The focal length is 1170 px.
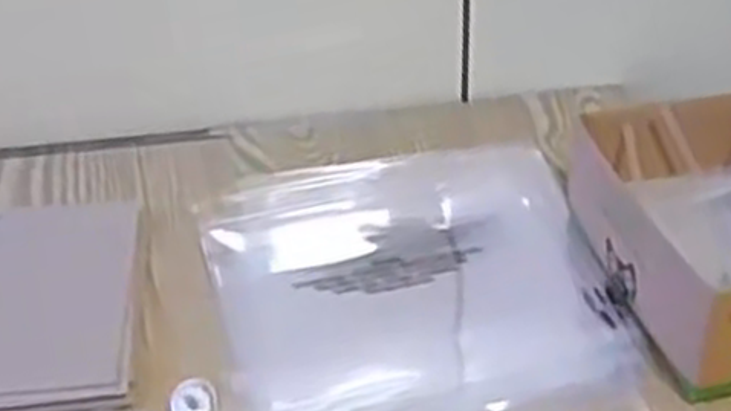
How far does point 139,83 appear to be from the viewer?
2.780 ft

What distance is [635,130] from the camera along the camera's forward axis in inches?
28.02

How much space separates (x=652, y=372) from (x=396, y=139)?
11.48 inches

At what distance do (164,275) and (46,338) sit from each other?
7.8 centimetres

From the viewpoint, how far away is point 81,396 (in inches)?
24.02

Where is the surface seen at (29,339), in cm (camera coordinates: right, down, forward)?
(-18.1, 7.3, 64.8)

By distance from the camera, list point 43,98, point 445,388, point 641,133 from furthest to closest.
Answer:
1. point 43,98
2. point 641,133
3. point 445,388

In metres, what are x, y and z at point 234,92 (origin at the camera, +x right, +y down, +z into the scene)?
(-0.096, -0.083, 0.862)

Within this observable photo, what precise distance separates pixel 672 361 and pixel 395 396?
5.70 inches

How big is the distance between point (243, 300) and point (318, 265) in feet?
0.17

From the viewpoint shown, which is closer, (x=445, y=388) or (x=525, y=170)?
(x=445, y=388)

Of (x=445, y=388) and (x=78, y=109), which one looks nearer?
(x=445, y=388)

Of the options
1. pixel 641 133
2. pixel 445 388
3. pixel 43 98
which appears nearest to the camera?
pixel 445 388

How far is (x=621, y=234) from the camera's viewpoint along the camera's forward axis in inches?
25.69

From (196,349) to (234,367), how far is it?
29 mm

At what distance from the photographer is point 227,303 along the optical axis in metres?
0.67

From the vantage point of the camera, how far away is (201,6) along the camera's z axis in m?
0.83

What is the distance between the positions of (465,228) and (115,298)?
0.702 ft

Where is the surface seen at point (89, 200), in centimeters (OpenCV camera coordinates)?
(-18.0, -0.3, 77.6)

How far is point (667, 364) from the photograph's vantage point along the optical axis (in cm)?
61.4

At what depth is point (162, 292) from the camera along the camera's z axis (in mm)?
684

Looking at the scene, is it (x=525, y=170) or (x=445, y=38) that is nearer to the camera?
(x=525, y=170)

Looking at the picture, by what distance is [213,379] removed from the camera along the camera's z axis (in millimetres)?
610
